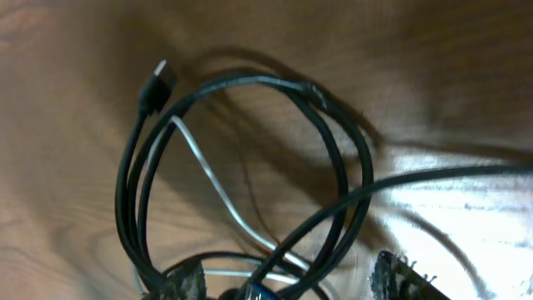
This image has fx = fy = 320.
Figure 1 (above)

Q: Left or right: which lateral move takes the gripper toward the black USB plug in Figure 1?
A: left
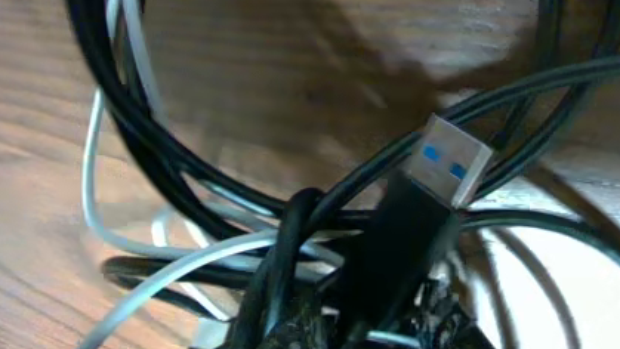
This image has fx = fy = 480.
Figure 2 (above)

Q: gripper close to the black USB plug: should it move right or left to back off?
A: left
